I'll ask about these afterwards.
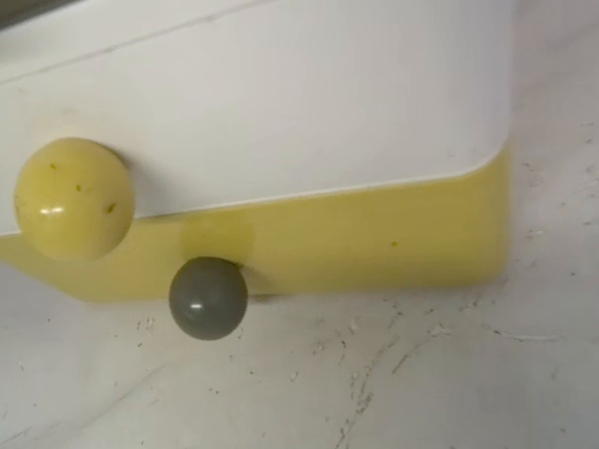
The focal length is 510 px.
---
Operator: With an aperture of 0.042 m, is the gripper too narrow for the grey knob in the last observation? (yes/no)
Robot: No
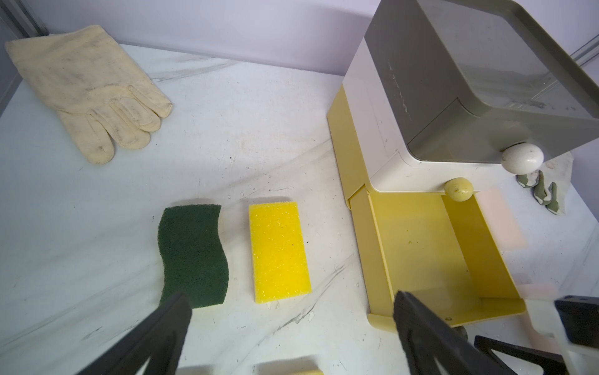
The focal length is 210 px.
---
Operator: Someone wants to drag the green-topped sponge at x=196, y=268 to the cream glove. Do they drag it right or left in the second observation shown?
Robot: Left
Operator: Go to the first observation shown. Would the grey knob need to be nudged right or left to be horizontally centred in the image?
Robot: Right
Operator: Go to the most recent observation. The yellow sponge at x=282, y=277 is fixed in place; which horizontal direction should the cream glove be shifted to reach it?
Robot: Right
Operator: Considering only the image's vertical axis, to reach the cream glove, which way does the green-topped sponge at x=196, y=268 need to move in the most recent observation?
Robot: Up
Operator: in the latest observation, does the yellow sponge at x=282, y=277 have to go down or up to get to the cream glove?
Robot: Up
